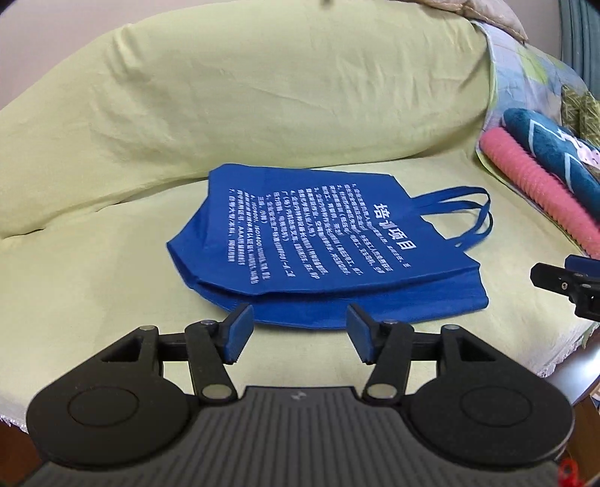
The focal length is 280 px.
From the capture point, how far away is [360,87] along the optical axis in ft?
1.988

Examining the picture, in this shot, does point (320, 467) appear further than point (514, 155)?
No

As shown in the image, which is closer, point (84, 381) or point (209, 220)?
point (84, 381)

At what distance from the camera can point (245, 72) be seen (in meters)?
0.552

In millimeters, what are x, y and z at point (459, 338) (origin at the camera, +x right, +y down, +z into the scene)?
(57, 31, 86)

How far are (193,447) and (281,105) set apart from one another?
689 millimetres

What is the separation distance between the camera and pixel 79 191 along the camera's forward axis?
0.598 meters

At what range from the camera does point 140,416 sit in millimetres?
47

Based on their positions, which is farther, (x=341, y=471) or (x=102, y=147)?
(x=102, y=147)

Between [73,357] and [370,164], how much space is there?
2.645 feet

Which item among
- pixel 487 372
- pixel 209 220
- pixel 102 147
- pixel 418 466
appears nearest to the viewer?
pixel 418 466

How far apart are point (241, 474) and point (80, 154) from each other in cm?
83.3

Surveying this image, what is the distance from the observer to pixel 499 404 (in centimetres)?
4.7

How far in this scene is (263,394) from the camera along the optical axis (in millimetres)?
61

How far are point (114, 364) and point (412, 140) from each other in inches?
31.73

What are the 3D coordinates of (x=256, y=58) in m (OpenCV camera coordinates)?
(-0.103, -0.448, 0.537)

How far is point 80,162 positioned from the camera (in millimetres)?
561

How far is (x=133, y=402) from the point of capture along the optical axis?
0.167ft

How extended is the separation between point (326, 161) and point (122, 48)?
631mm

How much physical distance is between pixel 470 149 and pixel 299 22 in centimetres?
63.6

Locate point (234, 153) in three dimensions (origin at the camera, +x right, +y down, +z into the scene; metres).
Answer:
(-0.165, -0.242, 0.657)

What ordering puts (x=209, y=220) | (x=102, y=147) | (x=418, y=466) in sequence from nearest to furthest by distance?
1. (x=418, y=466)
2. (x=209, y=220)
3. (x=102, y=147)

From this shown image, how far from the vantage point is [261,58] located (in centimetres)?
53.8
